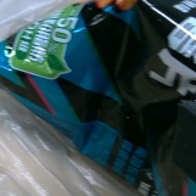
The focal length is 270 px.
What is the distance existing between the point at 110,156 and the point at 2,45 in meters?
0.098

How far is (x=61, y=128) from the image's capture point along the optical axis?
180 mm

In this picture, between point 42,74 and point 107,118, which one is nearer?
point 42,74

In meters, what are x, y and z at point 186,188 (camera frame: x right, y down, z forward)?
(0.040, 0.042, 0.133)

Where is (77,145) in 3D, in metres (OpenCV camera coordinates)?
(-0.015, 0.033, 0.188)

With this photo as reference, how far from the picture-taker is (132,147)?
0.167 m

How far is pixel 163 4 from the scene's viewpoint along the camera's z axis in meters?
0.134

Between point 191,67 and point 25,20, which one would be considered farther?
point 25,20

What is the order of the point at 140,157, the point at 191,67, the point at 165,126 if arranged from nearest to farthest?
the point at 191,67
the point at 165,126
the point at 140,157

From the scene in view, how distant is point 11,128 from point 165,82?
105 millimetres

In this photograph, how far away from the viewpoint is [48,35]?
14.7 centimetres

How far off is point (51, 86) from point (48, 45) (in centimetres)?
2.4

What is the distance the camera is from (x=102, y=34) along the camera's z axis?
0.143m

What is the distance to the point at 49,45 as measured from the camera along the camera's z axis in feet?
0.482

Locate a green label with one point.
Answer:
(45, 42)

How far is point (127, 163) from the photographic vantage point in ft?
0.565

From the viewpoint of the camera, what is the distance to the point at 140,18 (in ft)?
0.445

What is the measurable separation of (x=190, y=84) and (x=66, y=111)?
0.073m
